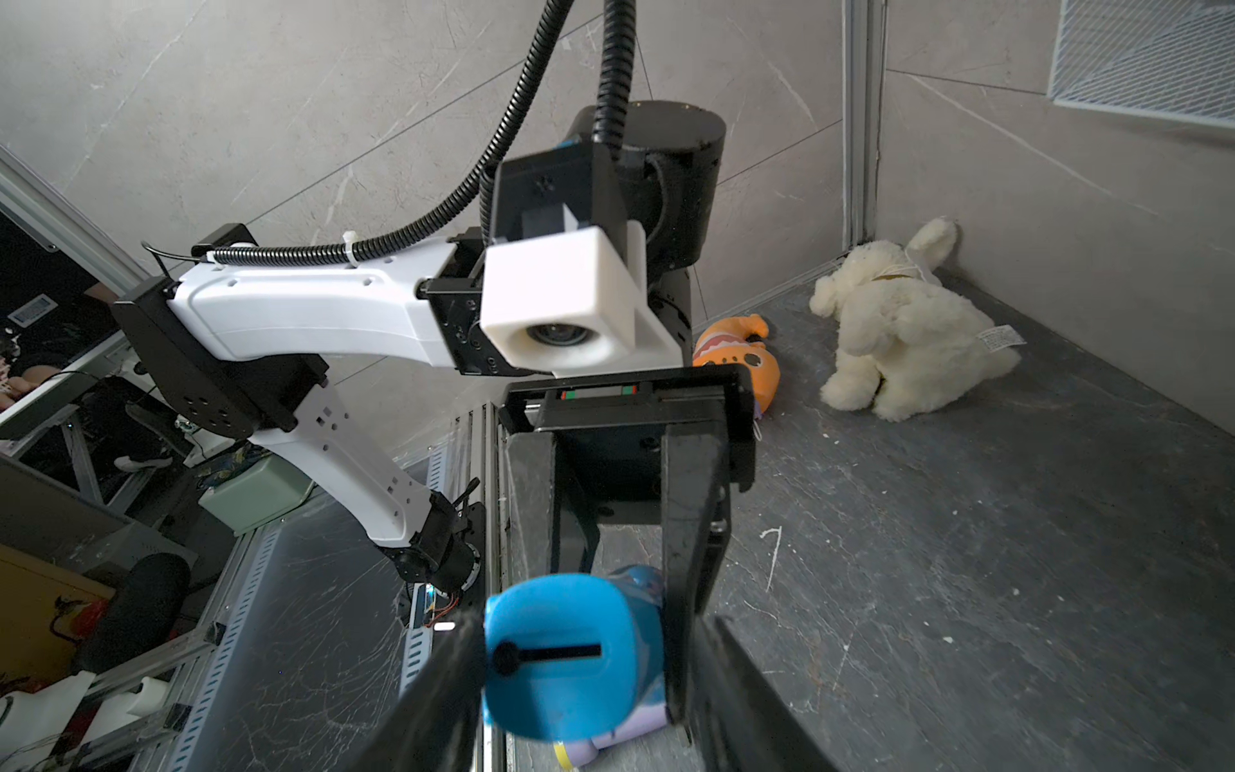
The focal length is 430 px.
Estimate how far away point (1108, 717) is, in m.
0.300
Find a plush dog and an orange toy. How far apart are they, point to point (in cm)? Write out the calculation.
Plush dog: at (911, 328), depth ~ 44.2 cm
Orange toy: at (722, 347), depth ~ 55.7 cm
Gap in the image plane ~ 16.0 cm
Depth gap = 55.7 - 44.2 = 11.5 cm
Straight-line distance = sqrt(gap in the image plane**2 + depth gap**2) = sqrt(16.0**2 + 11.5**2) = 19.7 cm
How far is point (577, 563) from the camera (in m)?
0.176
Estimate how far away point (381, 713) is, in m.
0.511
